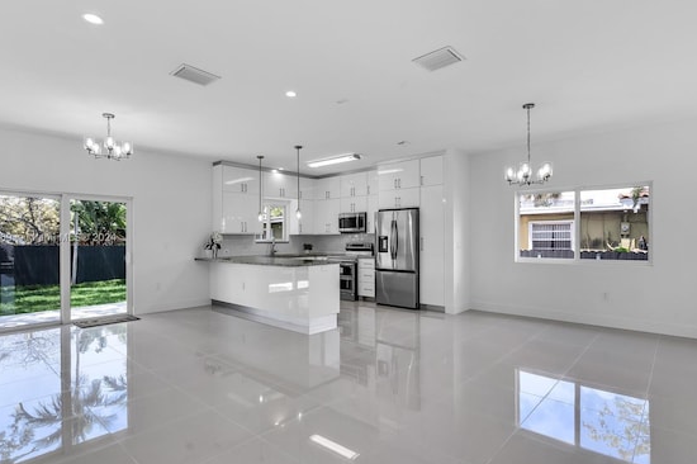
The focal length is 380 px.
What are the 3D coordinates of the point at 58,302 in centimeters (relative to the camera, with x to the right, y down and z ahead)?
(-447, 109, 606)

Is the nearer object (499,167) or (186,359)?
(186,359)

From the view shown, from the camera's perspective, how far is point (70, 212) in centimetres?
616

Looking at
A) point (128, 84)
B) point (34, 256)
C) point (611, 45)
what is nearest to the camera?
point (611, 45)

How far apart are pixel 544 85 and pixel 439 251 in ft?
11.2

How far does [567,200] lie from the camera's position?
6.04m

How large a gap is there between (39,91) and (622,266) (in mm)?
7476

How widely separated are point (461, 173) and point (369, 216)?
223 centimetres

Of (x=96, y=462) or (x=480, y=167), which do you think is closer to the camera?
(x=96, y=462)

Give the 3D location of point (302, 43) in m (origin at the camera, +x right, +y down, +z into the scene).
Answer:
(-0.35, -1.46, 3.02)

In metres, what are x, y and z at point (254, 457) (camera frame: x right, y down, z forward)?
(-0.56, 1.35, 2.30)

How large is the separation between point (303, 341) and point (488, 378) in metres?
2.35

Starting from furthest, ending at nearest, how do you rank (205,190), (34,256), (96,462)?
(205,190) → (34,256) → (96,462)

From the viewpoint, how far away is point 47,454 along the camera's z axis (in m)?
2.39

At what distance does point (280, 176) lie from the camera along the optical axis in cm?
838

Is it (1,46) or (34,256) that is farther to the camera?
(34,256)

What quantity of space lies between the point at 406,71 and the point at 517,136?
2.98 m

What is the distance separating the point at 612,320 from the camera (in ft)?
17.8

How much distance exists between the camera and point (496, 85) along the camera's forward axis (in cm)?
381

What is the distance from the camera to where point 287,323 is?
5680 mm

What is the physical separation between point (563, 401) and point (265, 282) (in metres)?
4.29

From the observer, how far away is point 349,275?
822 cm

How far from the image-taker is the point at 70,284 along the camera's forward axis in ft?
20.1
